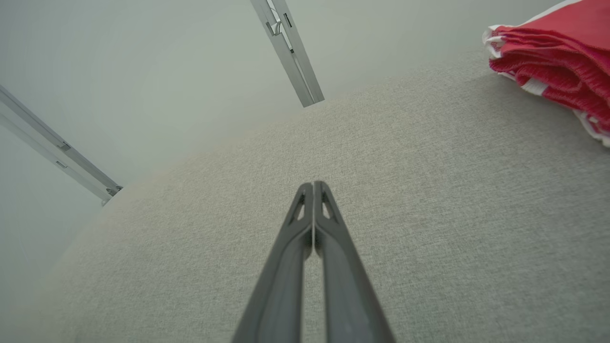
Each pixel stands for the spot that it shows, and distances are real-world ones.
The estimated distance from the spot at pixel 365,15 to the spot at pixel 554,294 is 66.7cm.
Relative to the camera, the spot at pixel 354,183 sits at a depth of 23.6cm.
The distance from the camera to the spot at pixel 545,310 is 12.0cm.
